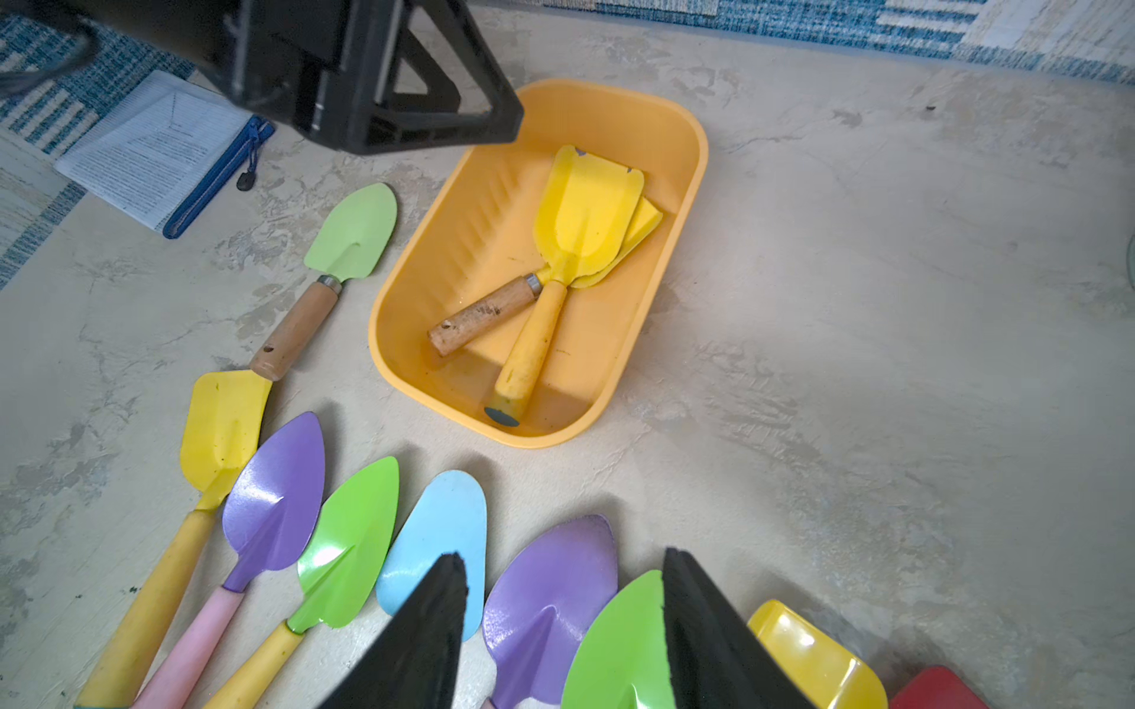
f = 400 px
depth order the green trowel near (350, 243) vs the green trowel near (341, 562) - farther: The green trowel near (350, 243).
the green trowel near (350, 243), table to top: 3.1 cm.
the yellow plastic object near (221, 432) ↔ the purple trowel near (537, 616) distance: 27.6 cm.
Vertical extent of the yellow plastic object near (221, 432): 1.5 cm.
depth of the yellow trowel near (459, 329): 28.7 cm.
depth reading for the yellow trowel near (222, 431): 31.2 cm.
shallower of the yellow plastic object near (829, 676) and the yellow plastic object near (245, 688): The yellow plastic object near (829, 676).
